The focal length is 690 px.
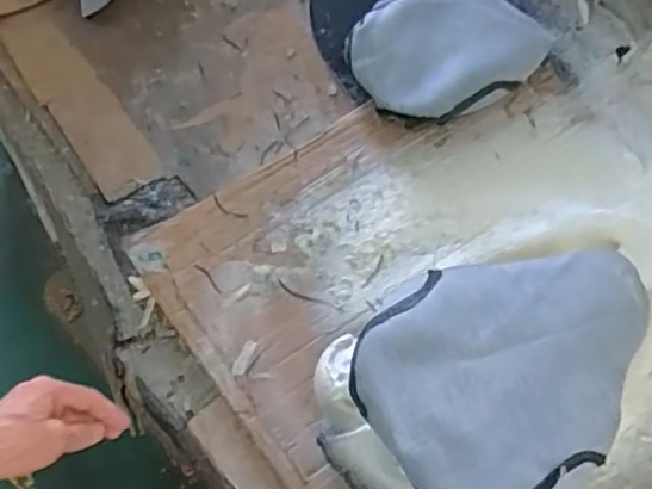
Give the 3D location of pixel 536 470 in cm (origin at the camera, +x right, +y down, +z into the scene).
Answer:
(15.5, 16.6, 50.3)

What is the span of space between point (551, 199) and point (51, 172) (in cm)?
58.0

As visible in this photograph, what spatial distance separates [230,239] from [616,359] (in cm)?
40.0

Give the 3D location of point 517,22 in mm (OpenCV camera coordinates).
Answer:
(230, -266, 841)

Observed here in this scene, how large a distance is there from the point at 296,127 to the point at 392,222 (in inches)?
6.74

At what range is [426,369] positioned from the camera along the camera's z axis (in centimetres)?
52.7

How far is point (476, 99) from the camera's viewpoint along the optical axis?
2.611 ft

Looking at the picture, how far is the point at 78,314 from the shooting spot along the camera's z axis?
1464 millimetres

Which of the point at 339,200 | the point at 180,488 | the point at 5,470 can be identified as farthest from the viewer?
the point at 180,488

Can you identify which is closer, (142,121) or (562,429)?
(562,429)

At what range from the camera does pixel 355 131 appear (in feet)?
2.698

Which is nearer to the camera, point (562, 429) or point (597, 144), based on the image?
point (562, 429)

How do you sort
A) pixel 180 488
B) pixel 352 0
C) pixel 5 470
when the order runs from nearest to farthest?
1. pixel 5 470
2. pixel 352 0
3. pixel 180 488

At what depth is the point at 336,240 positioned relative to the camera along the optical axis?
75.1cm

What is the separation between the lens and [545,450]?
516mm

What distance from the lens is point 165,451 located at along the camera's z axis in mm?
1381

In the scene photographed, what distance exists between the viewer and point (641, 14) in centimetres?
92.9

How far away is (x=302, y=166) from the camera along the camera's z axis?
31.27 inches

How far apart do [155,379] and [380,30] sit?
18.60 inches

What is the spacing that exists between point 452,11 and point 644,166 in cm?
29.5

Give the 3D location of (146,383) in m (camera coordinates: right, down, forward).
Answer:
(-0.190, 0.147, 0.723)

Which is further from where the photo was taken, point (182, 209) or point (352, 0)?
point (352, 0)

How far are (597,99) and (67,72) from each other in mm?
653
